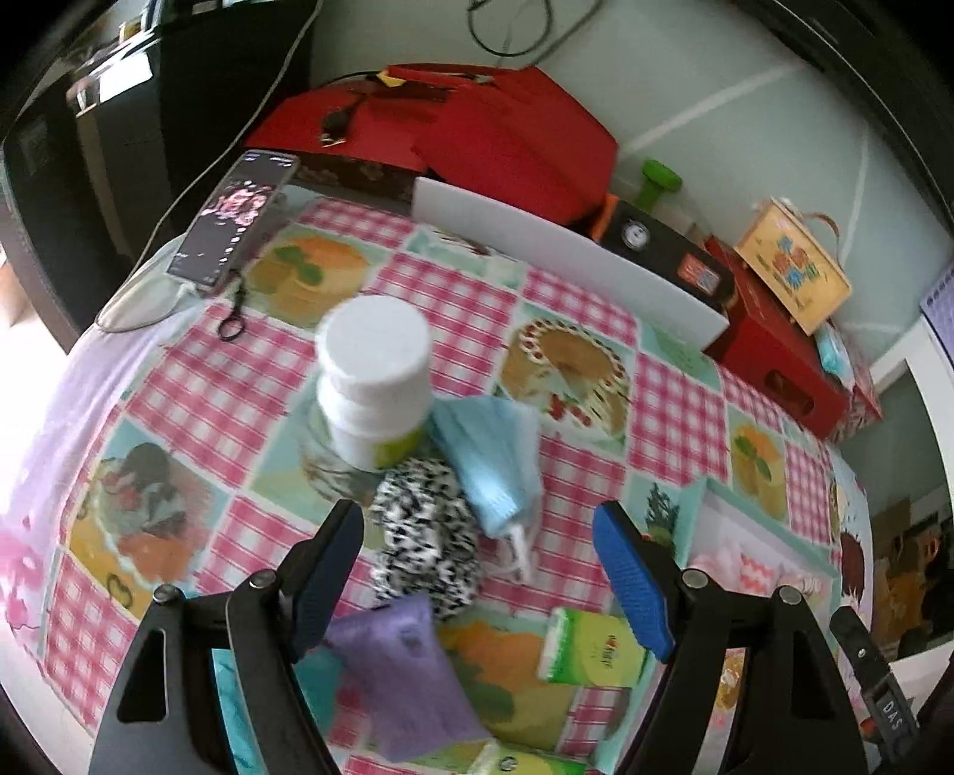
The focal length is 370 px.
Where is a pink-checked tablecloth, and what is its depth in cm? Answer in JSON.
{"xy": [197, 382], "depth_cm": 21.0}
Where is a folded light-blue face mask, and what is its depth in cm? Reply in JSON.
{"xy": [492, 459], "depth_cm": 20.6}
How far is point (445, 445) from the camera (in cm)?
22.2
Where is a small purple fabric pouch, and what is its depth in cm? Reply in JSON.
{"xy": [406, 674], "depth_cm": 15.3}
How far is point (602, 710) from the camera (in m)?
0.167
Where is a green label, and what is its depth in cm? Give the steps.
Position in the image: (399, 450)
Opposite edges: (374, 460), (419, 440)
Apparent size = √((419 - 374)² + (460 - 440)²) = 49 px
Physical size ≈ 2.7 cm
Depth = focal length × physical size / apparent size = 370 × 2.7 / 49 = 20.4 cm
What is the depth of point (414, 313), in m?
0.157
